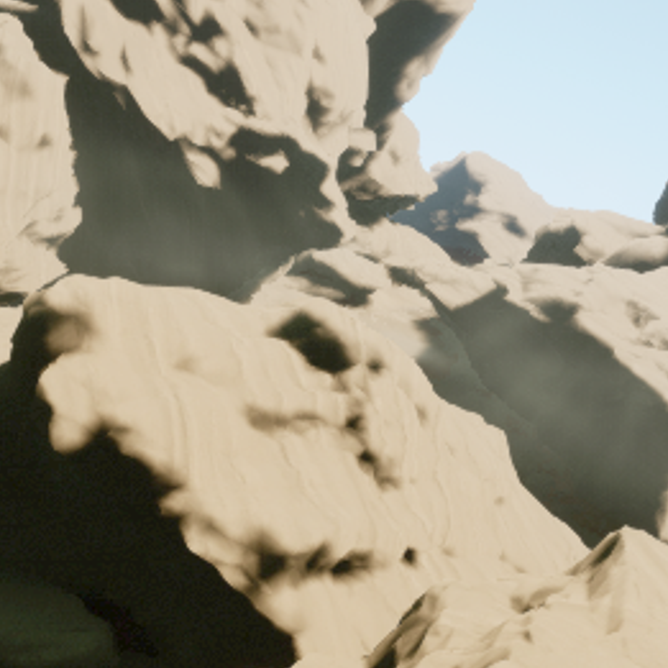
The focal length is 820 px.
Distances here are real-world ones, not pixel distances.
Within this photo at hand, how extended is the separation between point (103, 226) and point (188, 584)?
3751 cm

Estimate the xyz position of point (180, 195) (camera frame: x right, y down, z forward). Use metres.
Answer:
(-10.27, -9.28, 62.47)

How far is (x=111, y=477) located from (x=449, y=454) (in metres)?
13.1

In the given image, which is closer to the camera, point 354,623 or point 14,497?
point 354,623

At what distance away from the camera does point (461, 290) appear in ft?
218

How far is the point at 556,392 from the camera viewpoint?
57.1 m

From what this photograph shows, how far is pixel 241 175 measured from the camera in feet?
203

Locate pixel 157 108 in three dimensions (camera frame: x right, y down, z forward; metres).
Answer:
(-10.97, -14.28, 59.15)

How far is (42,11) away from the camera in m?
61.0

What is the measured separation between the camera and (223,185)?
6056 cm

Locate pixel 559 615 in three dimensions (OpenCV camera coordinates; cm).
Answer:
(405, 507, 1377)

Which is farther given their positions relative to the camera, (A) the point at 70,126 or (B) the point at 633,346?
(A) the point at 70,126

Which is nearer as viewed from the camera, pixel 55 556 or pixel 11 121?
pixel 55 556

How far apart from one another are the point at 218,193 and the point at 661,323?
33.3 meters

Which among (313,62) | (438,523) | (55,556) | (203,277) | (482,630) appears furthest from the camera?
(313,62)

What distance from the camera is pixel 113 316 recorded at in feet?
81.7

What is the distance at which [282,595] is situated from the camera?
2269 centimetres

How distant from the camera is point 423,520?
89.8 feet

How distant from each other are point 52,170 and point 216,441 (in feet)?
116

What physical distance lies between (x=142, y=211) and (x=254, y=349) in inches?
1419

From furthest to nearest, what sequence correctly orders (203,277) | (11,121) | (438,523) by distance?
1. (203,277)
2. (11,121)
3. (438,523)

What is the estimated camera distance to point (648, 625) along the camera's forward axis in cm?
1323

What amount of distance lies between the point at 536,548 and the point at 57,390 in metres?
20.7
